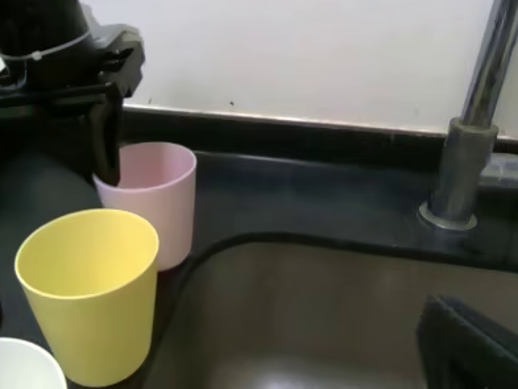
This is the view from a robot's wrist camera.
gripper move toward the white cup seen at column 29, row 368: 11 centimeters left / 15 centimeters down / 9 centimeters forward.
